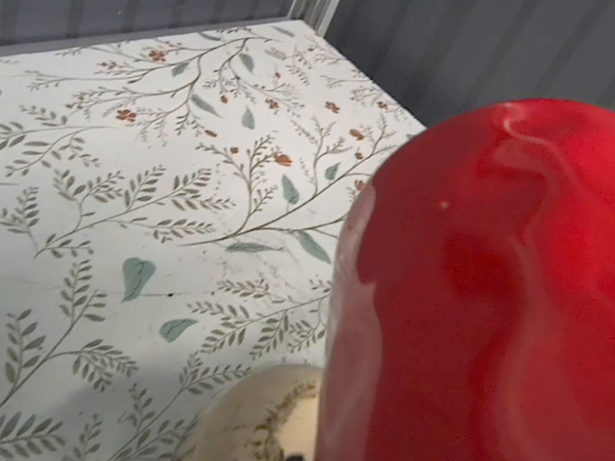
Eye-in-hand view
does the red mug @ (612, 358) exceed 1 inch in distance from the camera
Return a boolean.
true

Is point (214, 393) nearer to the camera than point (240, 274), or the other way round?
point (214, 393)

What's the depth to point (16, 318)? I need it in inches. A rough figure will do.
12 inches

